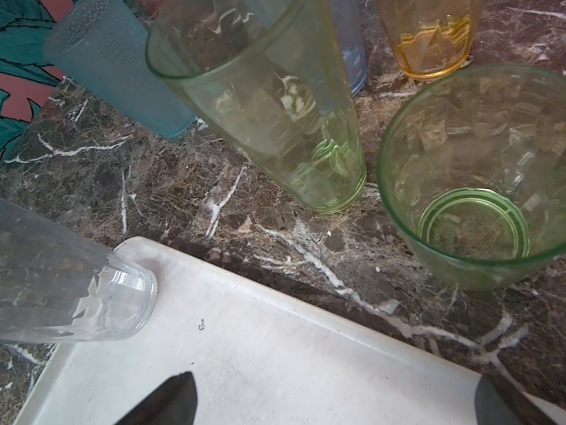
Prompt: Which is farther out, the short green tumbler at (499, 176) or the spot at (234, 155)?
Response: The spot at (234, 155)

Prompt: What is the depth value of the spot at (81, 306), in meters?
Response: 0.23 m

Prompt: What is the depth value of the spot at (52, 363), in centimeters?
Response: 29 cm

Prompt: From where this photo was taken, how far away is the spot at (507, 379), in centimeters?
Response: 14 cm

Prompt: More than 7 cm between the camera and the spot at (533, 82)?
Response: Yes

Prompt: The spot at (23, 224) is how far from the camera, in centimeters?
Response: 21 cm

